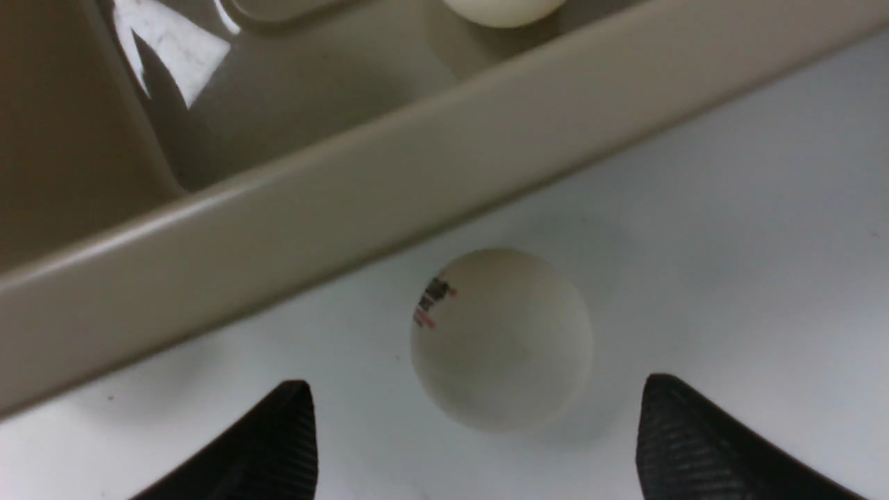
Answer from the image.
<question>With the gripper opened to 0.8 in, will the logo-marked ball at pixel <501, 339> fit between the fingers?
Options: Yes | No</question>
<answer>No</answer>
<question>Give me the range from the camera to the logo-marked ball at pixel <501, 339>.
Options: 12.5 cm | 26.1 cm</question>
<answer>12.5 cm</answer>
